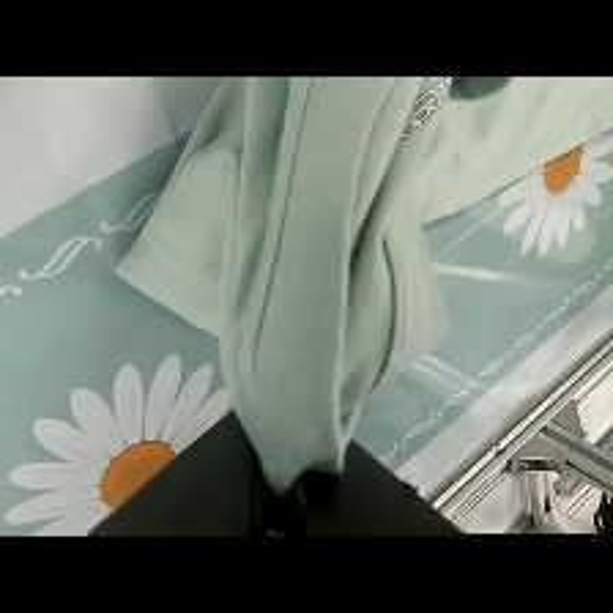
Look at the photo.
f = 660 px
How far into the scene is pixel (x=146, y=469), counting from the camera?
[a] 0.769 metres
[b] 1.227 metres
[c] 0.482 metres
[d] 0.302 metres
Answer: d
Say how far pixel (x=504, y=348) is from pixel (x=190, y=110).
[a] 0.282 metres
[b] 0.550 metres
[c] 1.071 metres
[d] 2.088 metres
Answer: a
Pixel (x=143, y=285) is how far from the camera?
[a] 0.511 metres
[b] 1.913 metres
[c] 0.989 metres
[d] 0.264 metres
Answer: d
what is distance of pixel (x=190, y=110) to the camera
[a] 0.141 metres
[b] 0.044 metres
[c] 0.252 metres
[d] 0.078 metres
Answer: c
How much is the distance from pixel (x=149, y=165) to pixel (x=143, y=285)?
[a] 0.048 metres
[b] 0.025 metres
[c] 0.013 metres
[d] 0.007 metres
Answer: a
